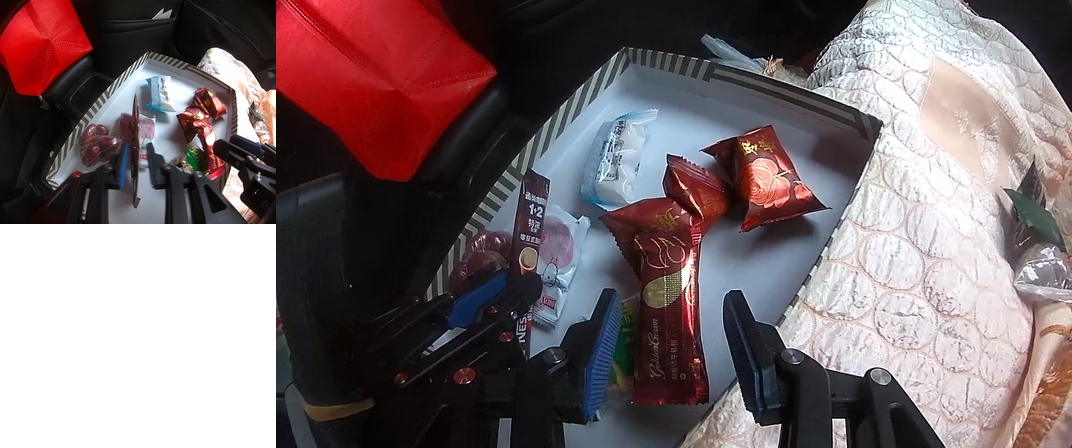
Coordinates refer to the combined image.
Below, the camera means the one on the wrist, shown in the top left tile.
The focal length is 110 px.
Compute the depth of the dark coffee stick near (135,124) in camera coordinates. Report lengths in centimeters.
Estimated at 11.9 centimeters.
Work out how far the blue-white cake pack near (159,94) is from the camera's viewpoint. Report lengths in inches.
I'd say 6.4 inches.
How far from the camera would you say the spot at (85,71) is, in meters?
Roughly 0.195 meters.
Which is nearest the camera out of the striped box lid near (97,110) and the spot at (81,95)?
Looks like the striped box lid near (97,110).
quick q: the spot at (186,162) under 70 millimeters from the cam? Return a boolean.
False
